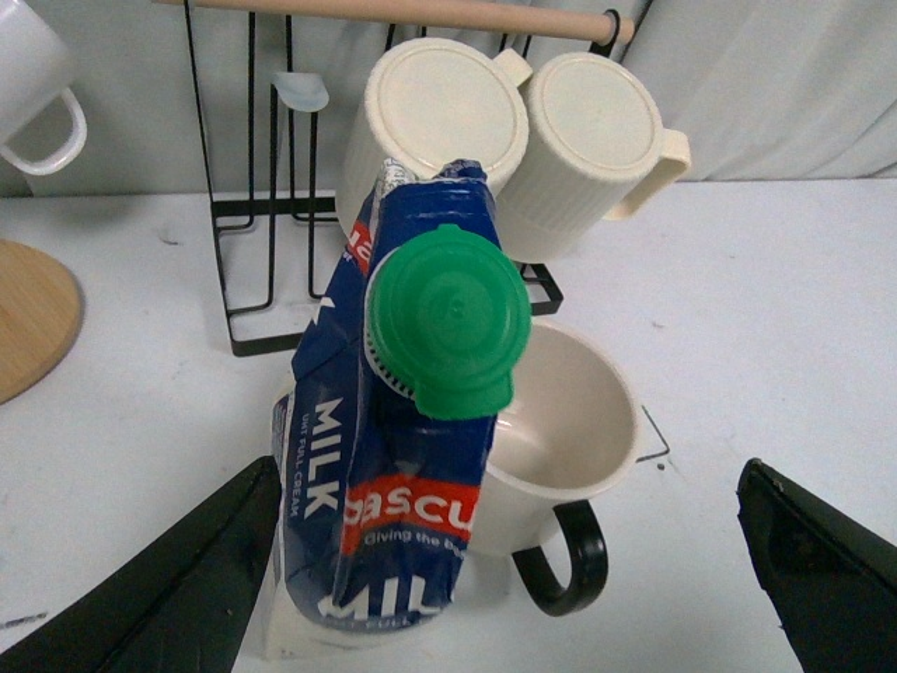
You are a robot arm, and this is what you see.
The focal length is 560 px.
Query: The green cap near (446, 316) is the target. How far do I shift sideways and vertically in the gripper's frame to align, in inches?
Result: Go 0.4 inches to the left and 1.0 inches up.
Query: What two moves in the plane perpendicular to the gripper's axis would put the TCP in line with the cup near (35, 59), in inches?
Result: Aligning the claw with the cup near (35, 59) in the tool frame takes 7.0 inches to the left and 2.2 inches up.
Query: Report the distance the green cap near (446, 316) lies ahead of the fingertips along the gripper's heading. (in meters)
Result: Still 0.007 meters.
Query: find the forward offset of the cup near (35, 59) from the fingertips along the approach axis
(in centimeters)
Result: Around 17.8 centimeters forward.
